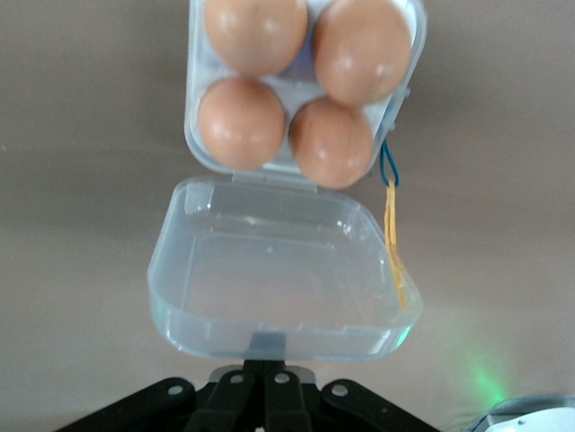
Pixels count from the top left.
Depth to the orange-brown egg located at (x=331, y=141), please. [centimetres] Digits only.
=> 17.0
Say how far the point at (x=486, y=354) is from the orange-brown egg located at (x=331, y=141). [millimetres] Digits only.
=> 419
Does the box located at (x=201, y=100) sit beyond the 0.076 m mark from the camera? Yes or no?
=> Yes.
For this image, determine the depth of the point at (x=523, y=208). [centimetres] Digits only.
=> 28.0
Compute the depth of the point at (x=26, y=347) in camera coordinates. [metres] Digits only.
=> 0.328
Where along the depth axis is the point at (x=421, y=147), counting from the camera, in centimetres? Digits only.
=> 23.2
